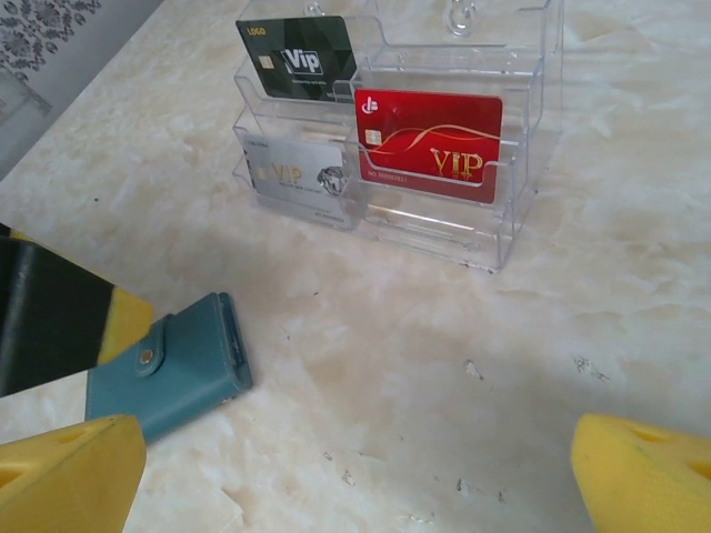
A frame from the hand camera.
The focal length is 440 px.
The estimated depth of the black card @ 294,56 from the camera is 0.276m.
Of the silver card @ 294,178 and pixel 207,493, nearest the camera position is pixel 207,493.
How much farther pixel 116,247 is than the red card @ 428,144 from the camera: 0.144m.
